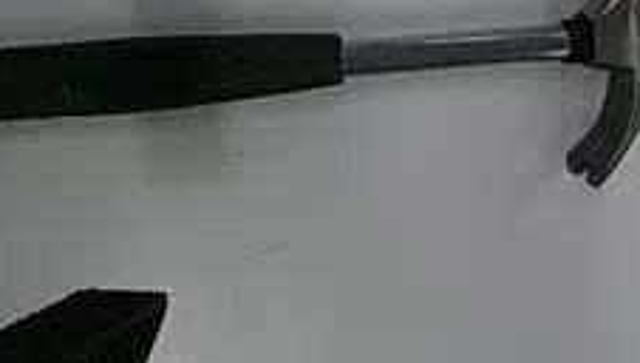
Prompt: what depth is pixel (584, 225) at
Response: Approx. 240 millimetres.

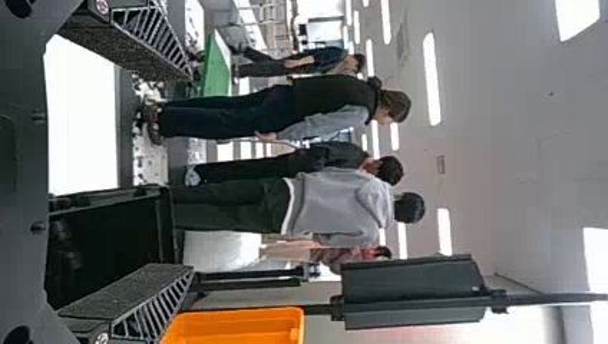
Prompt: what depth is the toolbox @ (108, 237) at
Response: Approx. 425 millimetres.

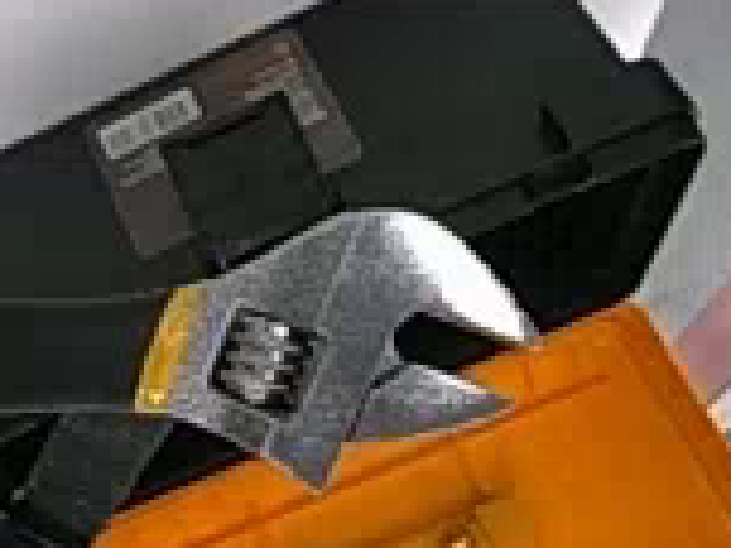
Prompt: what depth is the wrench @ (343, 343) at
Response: Approx. 186 millimetres.

